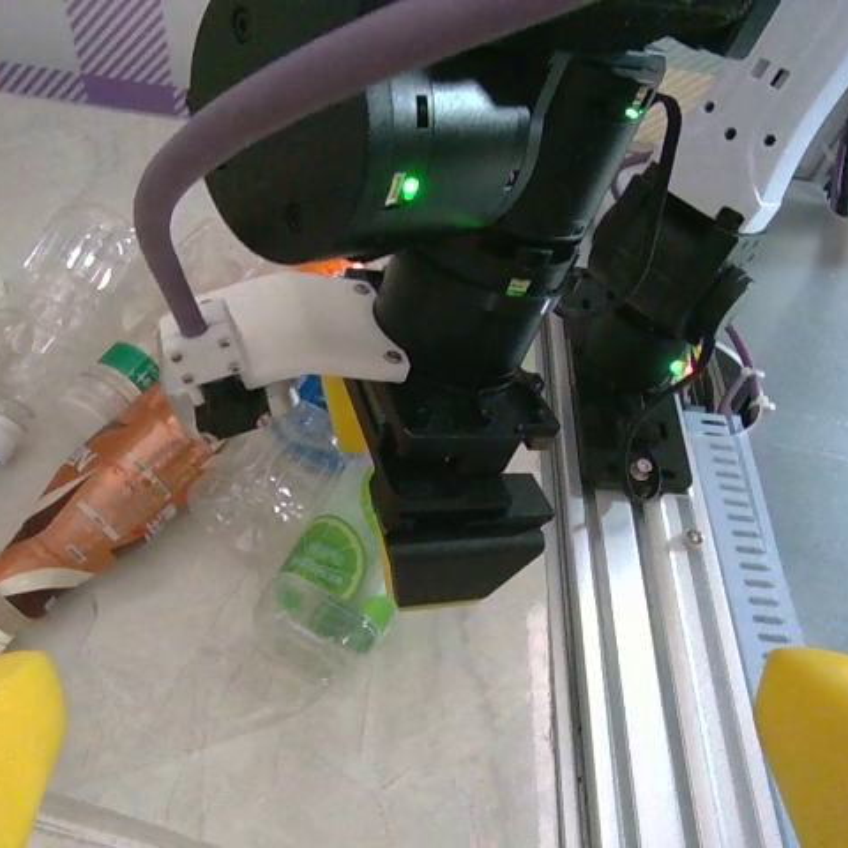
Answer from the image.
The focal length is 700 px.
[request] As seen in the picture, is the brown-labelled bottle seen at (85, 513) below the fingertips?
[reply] No.
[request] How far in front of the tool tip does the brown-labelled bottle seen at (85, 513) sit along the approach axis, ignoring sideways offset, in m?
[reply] 0.205 m.
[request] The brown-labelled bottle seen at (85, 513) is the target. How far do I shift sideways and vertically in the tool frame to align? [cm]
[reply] Left by 14.9 cm; down by 10.6 cm.
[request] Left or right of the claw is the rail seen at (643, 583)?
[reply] Right.
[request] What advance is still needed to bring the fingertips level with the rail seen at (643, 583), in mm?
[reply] 248 mm.
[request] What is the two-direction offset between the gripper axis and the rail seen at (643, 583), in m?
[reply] Right by 0.137 m; down by 0.182 m.
